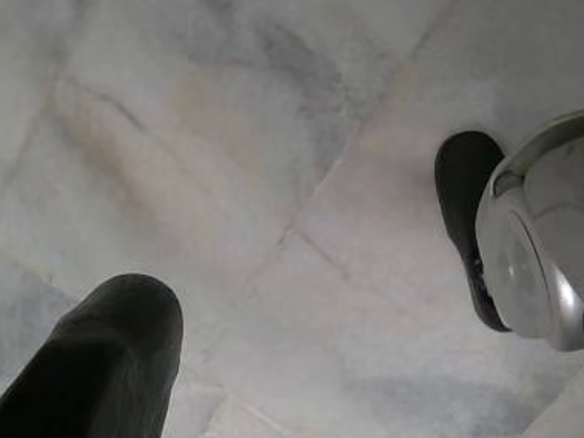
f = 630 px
camera to the spot at pixel (504, 182) longer than camera to the spot at pixel (424, 5)?

nope

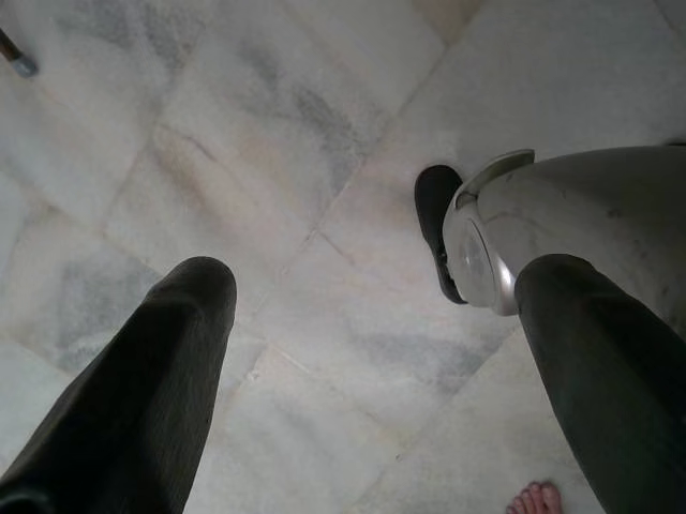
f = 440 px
camera to the spot at pixel (239, 175) longer than camera to the spot at pixel (53, 386)?

nope

